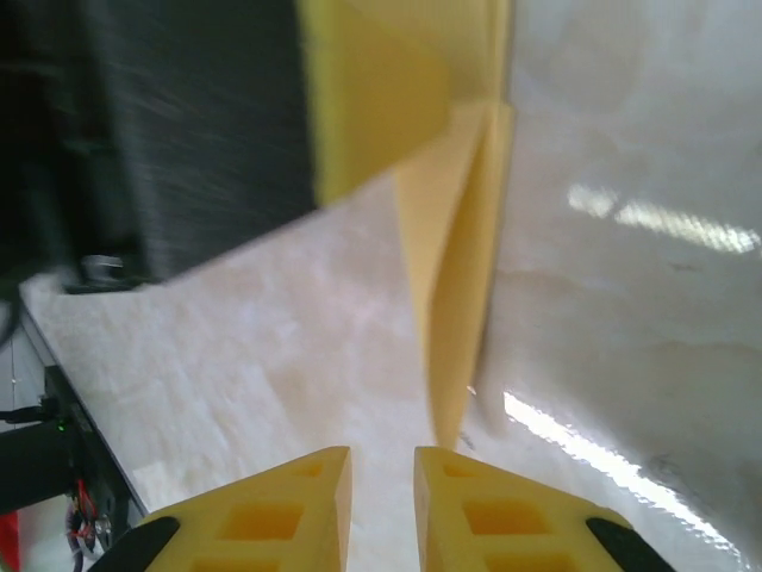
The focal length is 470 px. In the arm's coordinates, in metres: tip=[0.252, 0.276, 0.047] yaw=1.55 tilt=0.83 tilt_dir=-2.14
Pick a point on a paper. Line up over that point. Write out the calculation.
Paper: pixel (458, 238)
Where the gripper would land: (489, 418)
Offset right in the image ≈ -0.009 m
Offset up in the image ≈ 0.047 m
Image right, in the arm's axes = (cos(yaw), sin(yaw)) = (cos(1.55), sin(1.55)) = (0.021, 1.000)
Image up, in the arm's axes = (-sin(yaw), cos(yaw)) = (-1.000, 0.021)
Move = offset right × image right + offset up × image up = -0.009 × (0.021, 1.000) + 0.047 × (-1.000, 0.021) = (-0.047, -0.008) m
Goal = tip + move = (0.252, 0.276) + (-0.047, -0.008) = (0.205, 0.268) m
Length of the move = √((-0.047)² + (-0.008)²) = 0.048 m
Lined up before the move (within 0.02 m)? 0.048 ≥ 0.02, so no
